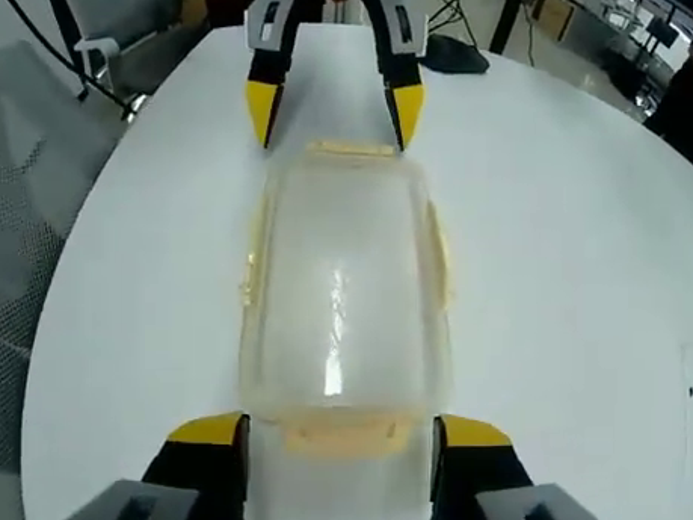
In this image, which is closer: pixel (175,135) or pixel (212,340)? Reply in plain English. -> It's pixel (212,340).
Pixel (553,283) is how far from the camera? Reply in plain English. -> Depth: 7.9 inches.
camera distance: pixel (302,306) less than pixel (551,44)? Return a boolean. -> true
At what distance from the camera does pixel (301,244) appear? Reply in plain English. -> Roughly 7.7 inches.
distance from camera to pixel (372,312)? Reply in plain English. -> It's about 7.1 inches away.
